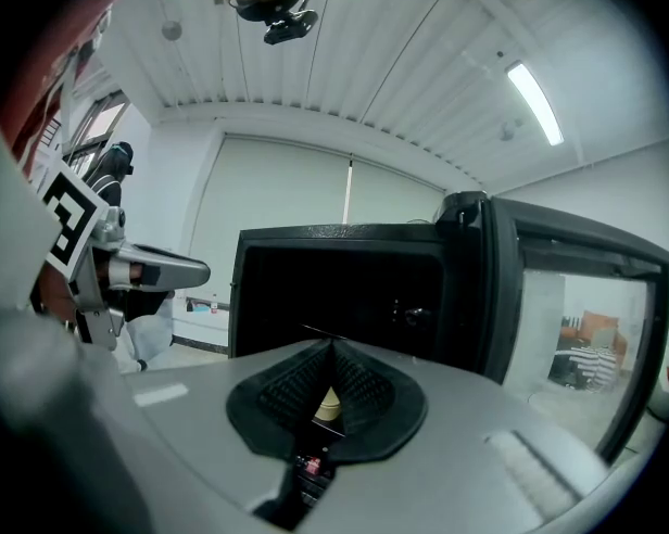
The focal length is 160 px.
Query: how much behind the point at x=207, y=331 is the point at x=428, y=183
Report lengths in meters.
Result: The camera's distance to the point at x=428, y=183 is greater than its distance to the point at x=207, y=331 by 0.83 metres.
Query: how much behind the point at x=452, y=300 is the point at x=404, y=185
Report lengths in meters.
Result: The camera's distance to the point at x=404, y=185 is greater than its distance to the point at x=452, y=300 by 2.02 metres.
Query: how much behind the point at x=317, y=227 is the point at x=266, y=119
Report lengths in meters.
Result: The camera's distance to the point at x=266, y=119 is greater than its distance to the point at x=317, y=227 by 1.24 metres.
